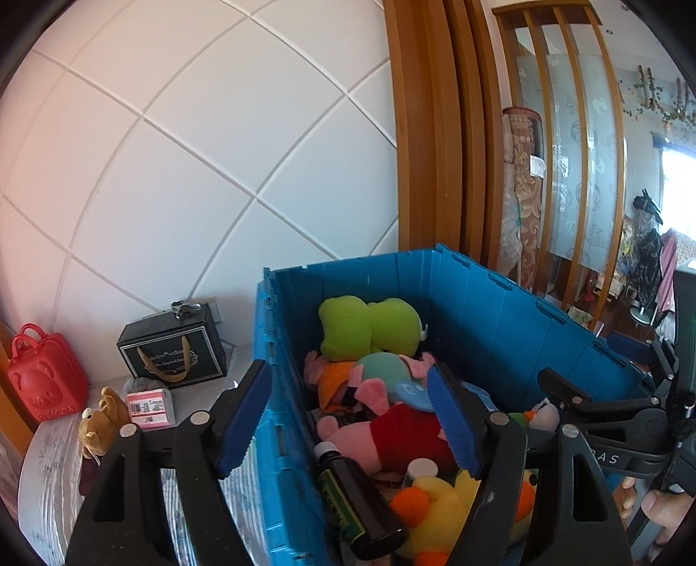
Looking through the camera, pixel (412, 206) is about 76.1 cm away.
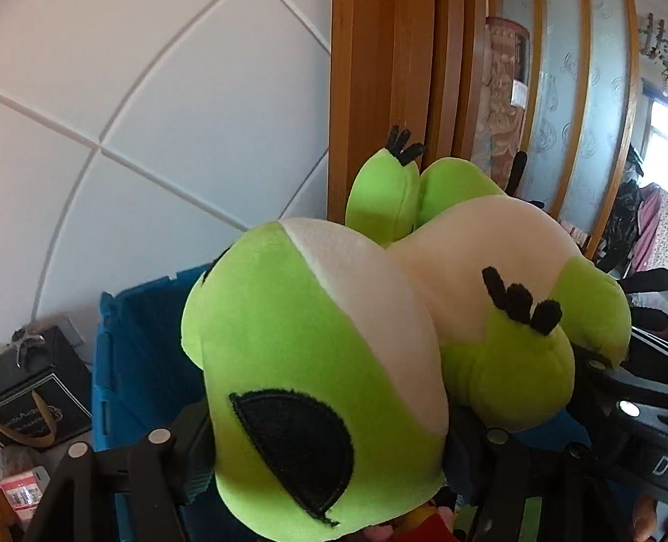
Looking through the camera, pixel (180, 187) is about 47.6 cm away.
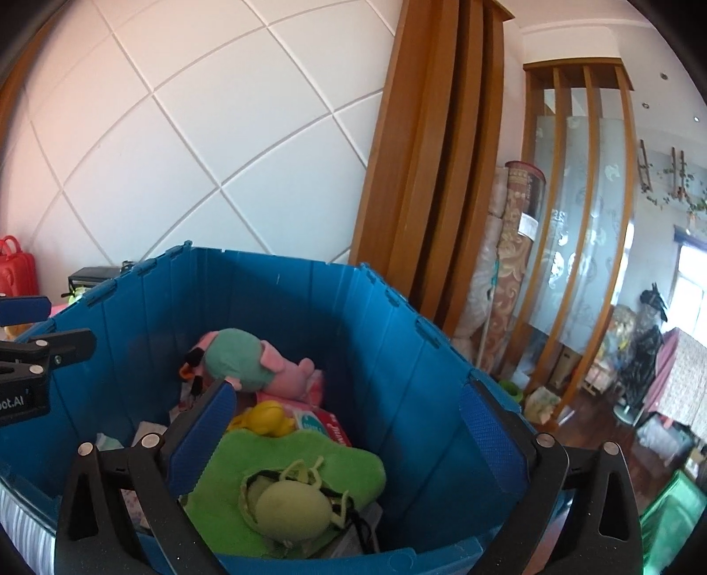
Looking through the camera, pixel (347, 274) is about 59.0 cm away.
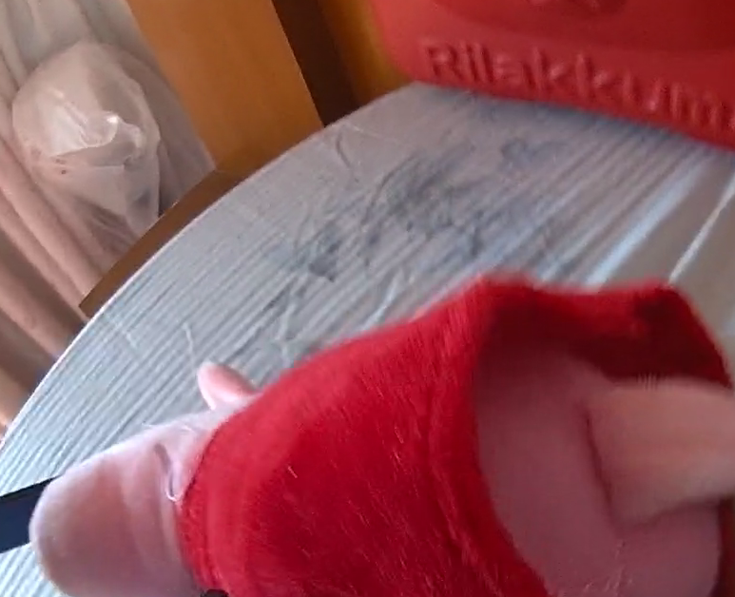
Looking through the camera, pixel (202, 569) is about 11.6 cm away.
